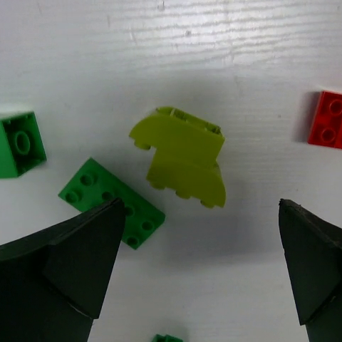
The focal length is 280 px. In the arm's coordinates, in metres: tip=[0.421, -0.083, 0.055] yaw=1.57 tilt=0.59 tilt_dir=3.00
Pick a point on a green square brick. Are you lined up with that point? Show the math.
Green square brick: pixel (13, 144)
Where the gripper would land: (199, 196)
Offset right in the picture ≈ -0.100 m
Offset up in the picture ≈ 0.032 m
Picture right, in the arm's axes = (cos(yaw), sin(yaw)) = (cos(1.57), sin(1.57)) = (0.001, 1.000)
Picture up, in the arm's axes = (-sin(yaw), cos(yaw)) = (-1.000, 0.001)
Move = offset right × picture right + offset up × picture up = -0.100 × (0.001, 1.000) + 0.032 × (-1.000, 0.001) = (-0.032, -0.100) m
Target = tip + move = (0.421, -0.083) + (-0.032, -0.100) = (0.389, -0.183) m
Length of the move = √((-0.032)² + (-0.100)²) = 0.105 m
Lined up (within 0.02 m)? 0.105 ≥ 0.02, so no
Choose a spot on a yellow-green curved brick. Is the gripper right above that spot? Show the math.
Yellow-green curved brick: pixel (180, 162)
Where the gripper would land: (199, 196)
Offset right in the picture ≈ -0.010 m
Offset up in the picture ≈ 0.021 m
Picture right, in the arm's axes = (cos(yaw), sin(yaw)) = (cos(1.57), sin(1.57)) = (0.001, 1.000)
Picture up, in the arm's axes = (-sin(yaw), cos(yaw)) = (-1.000, 0.001)
Move = offset right × picture right + offset up × picture up = -0.010 × (0.001, 1.000) + 0.021 × (-1.000, 0.001) = (-0.021, -0.010) m
Target = tip + move = (0.421, -0.083) + (-0.021, -0.010) = (0.400, -0.093) m
Length of the move = √((-0.021)² + (-0.010)²) = 0.023 m
Lined up (within 0.02 m)? 0.023 ≥ 0.02, so no
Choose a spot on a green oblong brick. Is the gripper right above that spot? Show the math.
Green oblong brick: pixel (95, 187)
Where the gripper would land: (199, 196)
Offset right in the picture ≈ -0.065 m
Offset up in the picture ≈ 0.001 m
Picture right, in the arm's axes = (cos(yaw), sin(yaw)) = (cos(1.57), sin(1.57)) = (0.001, 1.000)
Picture up, in the arm's axes = (-sin(yaw), cos(yaw)) = (-1.000, 0.001)
Move = offset right × picture right + offset up × picture up = -0.065 × (0.001, 1.000) + 0.001 × (-1.000, 0.001) = (-0.001, -0.065) m
Target = tip + move = (0.421, -0.083) + (-0.001, -0.065) = (0.420, -0.148) m
Length of the move = √((-0.001)² + (-0.065)²) = 0.065 m
Lined up (within 0.02 m)? 0.065 ≥ 0.02, so no
